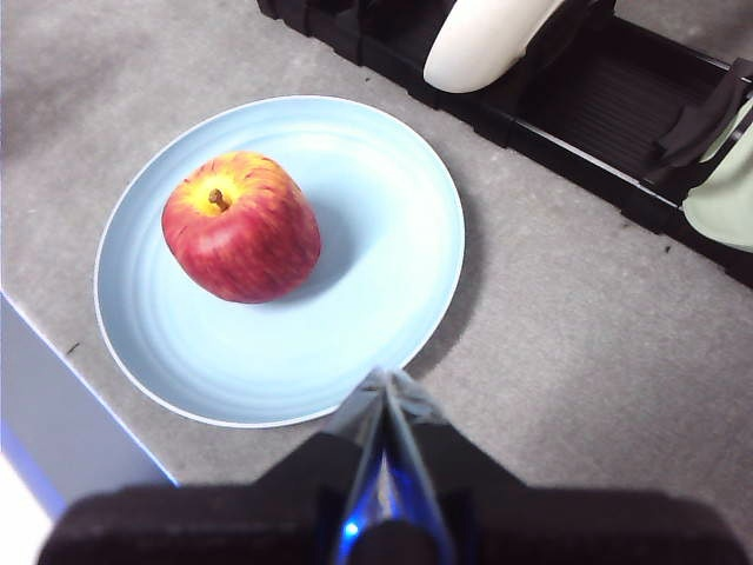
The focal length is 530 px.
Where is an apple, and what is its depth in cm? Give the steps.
Position in the image: (240, 226)
Edge pixels: (198, 169), (286, 292)
Apparent size = sqrt((286 - 198)^2 + (292 - 169)^2) = 151 px
True size: about 7.4 cm
Depth = focal length * true size / apparent size = 530 * 7.4 / 151 = 26.0 cm
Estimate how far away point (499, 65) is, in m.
0.254
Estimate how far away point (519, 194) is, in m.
0.313
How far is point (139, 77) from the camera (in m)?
0.387
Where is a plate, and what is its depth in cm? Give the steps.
Position in the image: (377, 271)
Edge pixels: (116, 360), (440, 158)
Apparent size = sqrt((440 - 116)^2 + (360 - 158)^2) = 382 px
True size: about 20.0 cm
Depth = focal length * true size / apparent size = 530 * 20.0 / 382 = 27.7 cm
